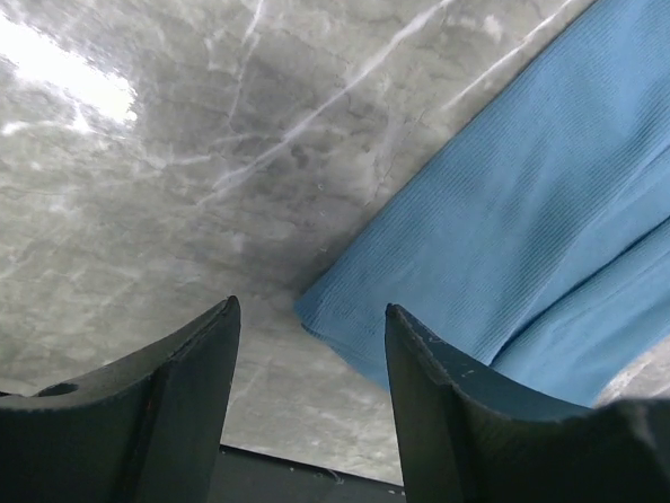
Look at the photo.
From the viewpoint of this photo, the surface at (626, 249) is 9 inches away.
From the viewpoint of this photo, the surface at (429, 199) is 7 inches away.
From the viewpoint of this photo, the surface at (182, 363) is 4 inches away.
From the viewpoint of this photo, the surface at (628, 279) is 9 inches away.
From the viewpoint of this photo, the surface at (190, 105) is 6 inches away.
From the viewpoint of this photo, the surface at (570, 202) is 8 inches away.
